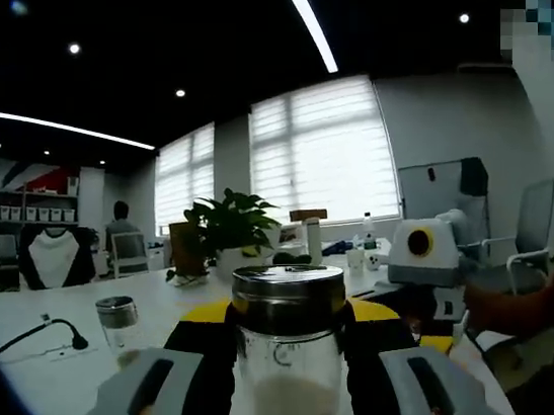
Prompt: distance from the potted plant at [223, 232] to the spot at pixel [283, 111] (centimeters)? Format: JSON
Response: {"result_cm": 225}

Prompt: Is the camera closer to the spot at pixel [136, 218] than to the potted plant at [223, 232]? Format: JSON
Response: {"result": false}

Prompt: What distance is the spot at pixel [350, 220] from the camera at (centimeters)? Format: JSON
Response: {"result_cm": 214}

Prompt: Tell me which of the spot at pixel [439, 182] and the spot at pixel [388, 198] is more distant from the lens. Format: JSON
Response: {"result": "spot at pixel [388, 198]"}

